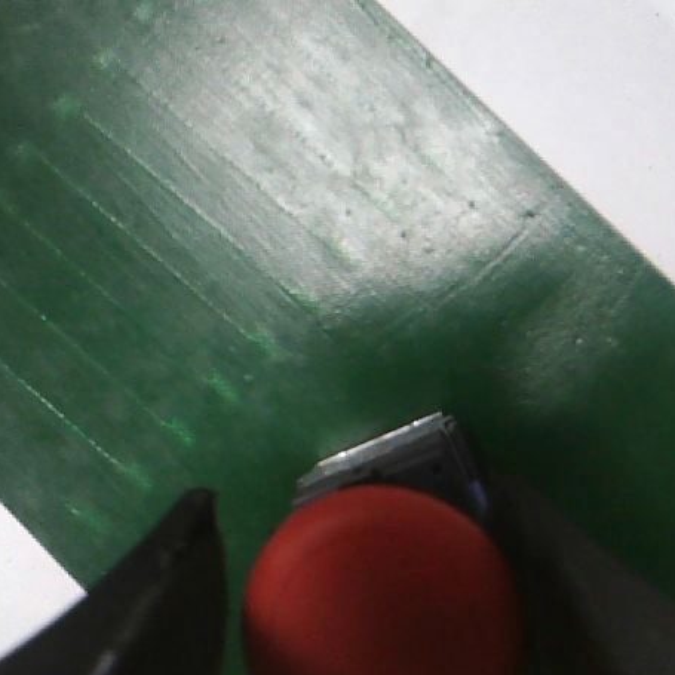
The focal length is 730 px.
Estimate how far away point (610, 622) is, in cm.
7.3
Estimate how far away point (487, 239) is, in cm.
16.7
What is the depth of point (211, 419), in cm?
17.6
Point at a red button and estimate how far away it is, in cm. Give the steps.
Position in the image: (382, 600)
Opposite edges: (247, 598), (517, 598)
Span in pixels = 517 - 247 = 270 px
Physical span ~ 3.4 cm
Depth = focal length * physical span / span in pixels = 730 * 3.4 / 270 = 9.2 cm
